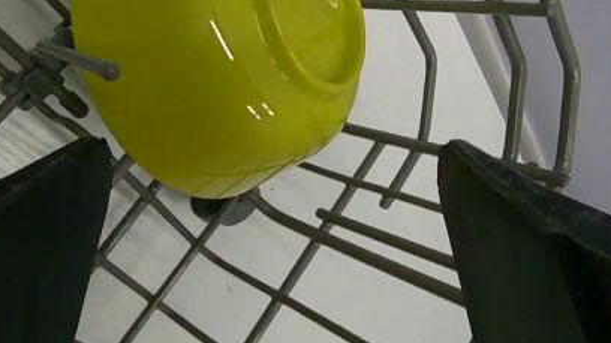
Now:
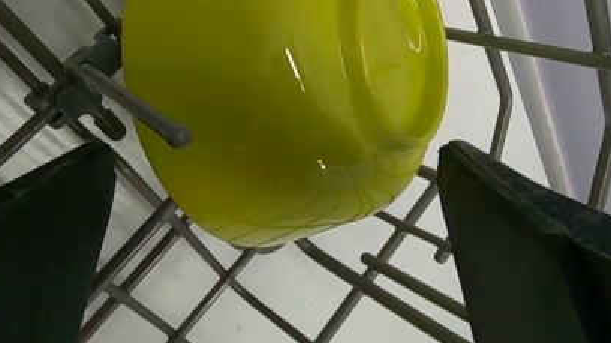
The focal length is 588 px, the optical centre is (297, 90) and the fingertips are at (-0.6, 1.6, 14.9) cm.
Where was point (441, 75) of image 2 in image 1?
[358, 29]
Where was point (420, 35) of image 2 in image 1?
out of view
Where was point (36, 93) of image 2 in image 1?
[6, 80]
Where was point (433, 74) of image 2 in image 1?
[351, 29]
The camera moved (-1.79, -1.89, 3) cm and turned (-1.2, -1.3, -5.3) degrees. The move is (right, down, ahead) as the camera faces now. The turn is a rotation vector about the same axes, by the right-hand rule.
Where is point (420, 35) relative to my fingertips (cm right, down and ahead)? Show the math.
Match in image 1: out of view, so can't triangulate
Depth by eye ≈ 16.3 cm
Right of the camera = (x − centre x) × depth / focal length = (420 − 297) × 16.3 / 588 = 3.4 cm
Down from the camera = (y − centre y) × depth / focal length = (35 − 90) × 16.3 / 588 = -1.5 cm
From the fingertips = (right, down, depth) − fingertips = (3.4, -1.5, 16.3) − (-0.6, 1.6, 14.9) = (4.0, -3.1, 1.4) cm
Between the fingers? no
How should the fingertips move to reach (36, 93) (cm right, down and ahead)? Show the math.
Match in image 1: (6, 80)
Lens distortion: small
Without the rotation = (6, 80) rotated by (1.2, 1.3, 5.3) degrees = (25, 42)
Parallax in y = 42 − 93 = -51 px
Pixels from centre = 42 − 90 = -48 px
Depth = (focal length × move down − pixels from centre × move ahead) / parallax = (588 × (-1.89) − (-48) × 3) / (-51) = (-1111.32 − (-144)) / (-51) = -967.32 / (-51) = 19.0 cm
Right of the camera = (x − centre x) × depth / focal length = (36 − 297) × 19.0 / 588 = -8.4 cm
Down from the camera = (y − centre y) × depth / focal length = (93 − 90) × 19.0 / 588 = 0.1 cm
From the fingertips = (right, down, depth) − fingertips = (-8.4, 0.1, 19.0) − (-0.6, 1.6, 14.9) = (-7.8, -1.5, 4.1) cm
Between the fingers? no
